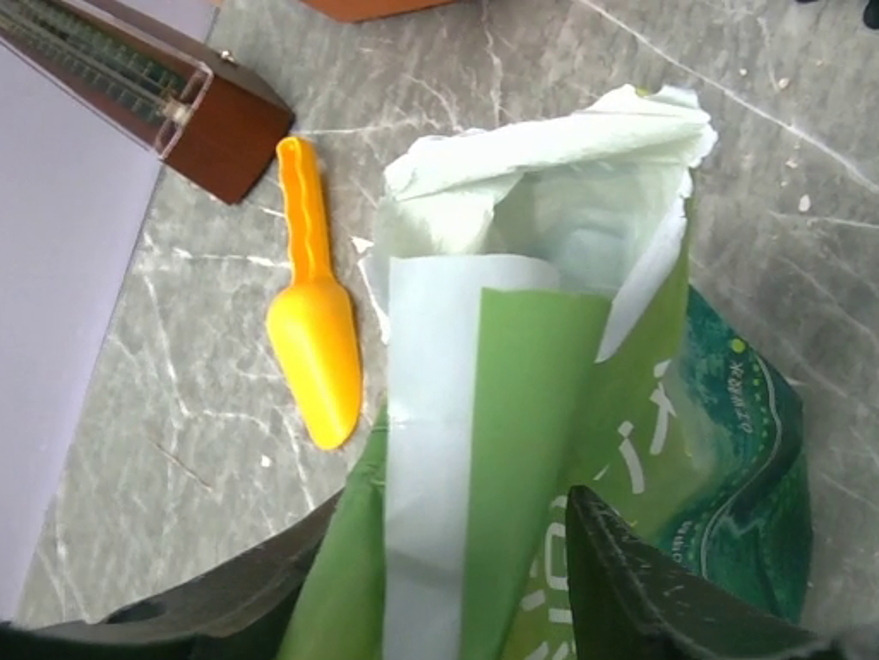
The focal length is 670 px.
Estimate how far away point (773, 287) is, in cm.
33.1
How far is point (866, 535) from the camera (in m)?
0.297
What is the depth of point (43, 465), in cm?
66.7
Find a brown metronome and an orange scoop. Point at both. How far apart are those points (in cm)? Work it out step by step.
Brown metronome: pixel (177, 95), depth ≈ 49.1 cm
Orange scoop: pixel (310, 316), depth ≈ 45.2 cm
Offset across the image ≈ 20.3 cm
Depth offset = 49.1 − 45.2 = 3.9 cm
Distance = √(offset across the image² + depth offset²) = √(20.3² + 3.9²) = 20.7 cm
